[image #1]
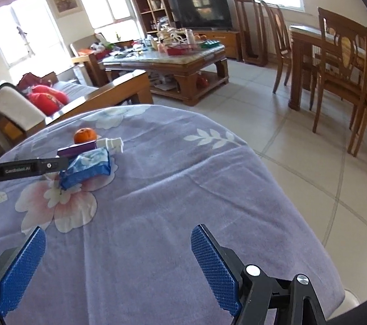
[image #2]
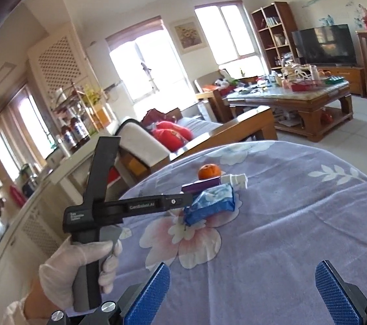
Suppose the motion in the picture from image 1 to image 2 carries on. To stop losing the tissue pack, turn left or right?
right
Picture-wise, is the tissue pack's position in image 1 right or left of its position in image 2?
left
